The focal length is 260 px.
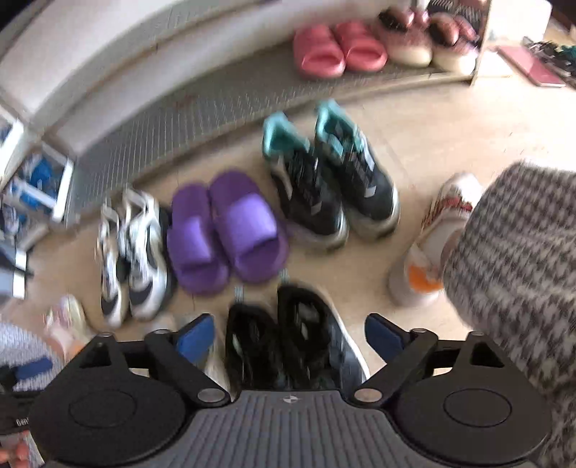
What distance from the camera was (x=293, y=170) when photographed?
1.392ft

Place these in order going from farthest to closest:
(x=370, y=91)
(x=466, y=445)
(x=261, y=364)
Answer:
(x=370, y=91), (x=261, y=364), (x=466, y=445)

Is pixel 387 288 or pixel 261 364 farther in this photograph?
pixel 387 288

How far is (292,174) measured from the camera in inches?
16.80

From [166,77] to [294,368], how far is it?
0.797 metres

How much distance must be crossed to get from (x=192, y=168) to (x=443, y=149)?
56.3cm

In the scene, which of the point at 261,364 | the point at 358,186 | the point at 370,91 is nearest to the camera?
the point at 261,364

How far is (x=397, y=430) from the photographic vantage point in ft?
0.142

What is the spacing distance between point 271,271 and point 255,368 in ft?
0.543

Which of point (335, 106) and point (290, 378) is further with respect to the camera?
point (335, 106)

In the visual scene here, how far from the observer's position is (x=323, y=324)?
12.97 inches

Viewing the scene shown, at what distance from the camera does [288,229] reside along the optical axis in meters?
0.447

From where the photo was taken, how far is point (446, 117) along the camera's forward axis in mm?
482

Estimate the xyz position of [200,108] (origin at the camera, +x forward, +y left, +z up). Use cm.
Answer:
(57.1, 21.8, 36.1)

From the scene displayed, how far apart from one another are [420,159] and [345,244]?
0.797 feet

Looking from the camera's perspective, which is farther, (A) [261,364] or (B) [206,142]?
(B) [206,142]

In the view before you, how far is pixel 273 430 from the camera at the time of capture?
0.046 metres

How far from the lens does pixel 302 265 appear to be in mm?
451

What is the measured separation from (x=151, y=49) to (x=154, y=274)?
600 mm

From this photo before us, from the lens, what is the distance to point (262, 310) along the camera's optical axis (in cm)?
35.9

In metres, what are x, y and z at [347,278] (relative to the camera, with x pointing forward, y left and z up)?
(0.430, -0.096, -0.042)

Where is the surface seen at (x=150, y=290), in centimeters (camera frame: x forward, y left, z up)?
(43.9, 25.2, -6.7)

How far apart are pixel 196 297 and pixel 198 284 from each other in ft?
0.114
